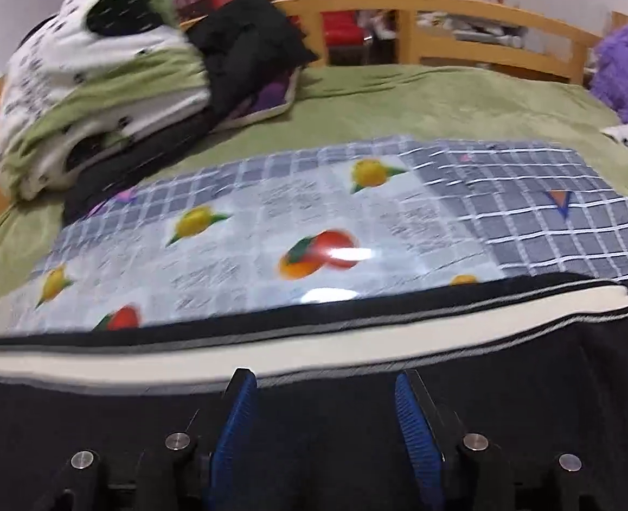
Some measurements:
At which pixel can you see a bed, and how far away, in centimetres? (428,102), 65.6 centimetres
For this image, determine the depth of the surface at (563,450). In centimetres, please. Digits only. 16.0
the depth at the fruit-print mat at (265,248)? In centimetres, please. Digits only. 36.2
